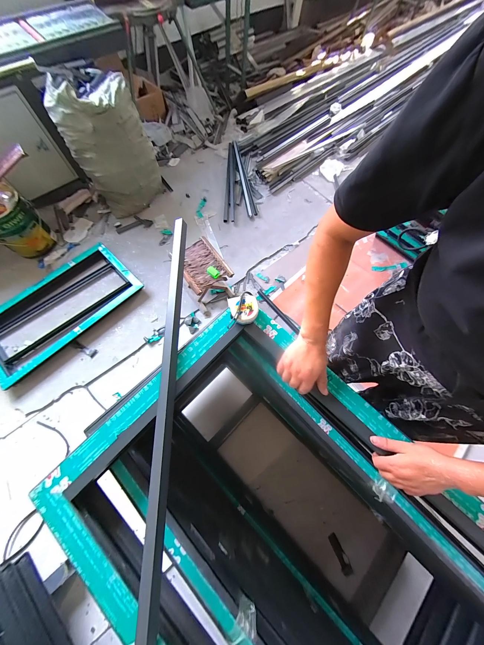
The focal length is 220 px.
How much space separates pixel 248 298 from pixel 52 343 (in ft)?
4.465

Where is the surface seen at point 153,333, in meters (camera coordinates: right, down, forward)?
(-0.555, 0.068, 1.349)

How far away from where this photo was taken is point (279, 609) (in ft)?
1.742

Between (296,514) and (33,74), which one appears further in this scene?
(33,74)

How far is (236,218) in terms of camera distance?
5.705 ft

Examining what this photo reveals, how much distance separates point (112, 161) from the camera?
4.247 ft

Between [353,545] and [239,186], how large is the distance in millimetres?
2432

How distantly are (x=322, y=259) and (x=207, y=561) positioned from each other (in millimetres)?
648

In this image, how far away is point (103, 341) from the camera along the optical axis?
131.0cm

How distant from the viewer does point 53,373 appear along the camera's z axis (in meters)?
1.217

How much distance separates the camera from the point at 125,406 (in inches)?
17.95

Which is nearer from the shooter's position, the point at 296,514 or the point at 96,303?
the point at 296,514

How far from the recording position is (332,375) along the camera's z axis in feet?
1.629

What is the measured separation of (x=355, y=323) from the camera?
49.7 centimetres

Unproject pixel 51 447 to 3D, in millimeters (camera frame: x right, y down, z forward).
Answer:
(-967, 633, 1099)

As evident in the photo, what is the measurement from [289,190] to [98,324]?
1.806 meters

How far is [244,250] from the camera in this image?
1.637 m

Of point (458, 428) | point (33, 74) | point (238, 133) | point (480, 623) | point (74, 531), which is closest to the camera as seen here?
point (74, 531)

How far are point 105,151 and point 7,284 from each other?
41.70 inches

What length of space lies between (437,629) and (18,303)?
2517 mm

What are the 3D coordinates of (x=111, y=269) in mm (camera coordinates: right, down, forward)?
(-901, -364, 1497)

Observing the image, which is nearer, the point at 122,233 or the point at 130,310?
the point at 130,310

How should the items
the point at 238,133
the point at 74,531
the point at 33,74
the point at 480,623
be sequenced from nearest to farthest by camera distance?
the point at 74,531 < the point at 480,623 < the point at 33,74 < the point at 238,133
